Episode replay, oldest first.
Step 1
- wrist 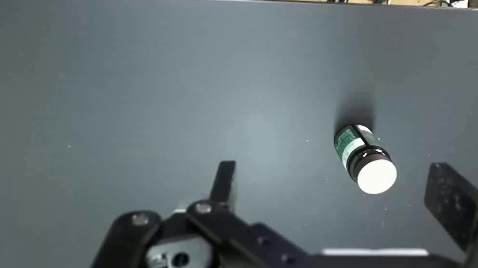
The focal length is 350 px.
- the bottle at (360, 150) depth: 50 centimeters
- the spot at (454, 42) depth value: 51 centimeters
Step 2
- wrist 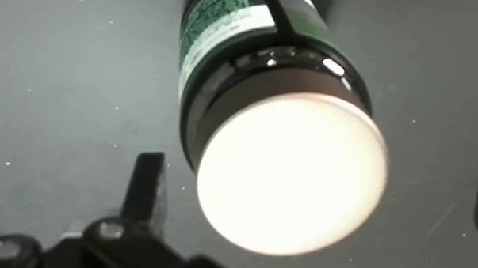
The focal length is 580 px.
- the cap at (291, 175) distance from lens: 17 centimeters
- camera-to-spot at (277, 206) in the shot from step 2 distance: 17 centimeters
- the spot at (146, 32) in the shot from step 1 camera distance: 50 centimeters
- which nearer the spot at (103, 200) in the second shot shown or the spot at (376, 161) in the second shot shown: the spot at (376, 161) in the second shot shown
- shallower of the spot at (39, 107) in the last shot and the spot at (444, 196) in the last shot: the spot at (39, 107) in the last shot
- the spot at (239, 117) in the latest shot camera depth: 16 centimeters
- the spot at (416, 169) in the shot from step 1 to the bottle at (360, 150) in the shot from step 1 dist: 18 centimeters
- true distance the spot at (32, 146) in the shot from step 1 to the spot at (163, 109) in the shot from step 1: 22 centimeters
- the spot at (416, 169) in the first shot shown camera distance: 60 centimeters
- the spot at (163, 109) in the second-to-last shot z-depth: 55 centimeters
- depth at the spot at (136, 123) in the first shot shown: 56 centimeters
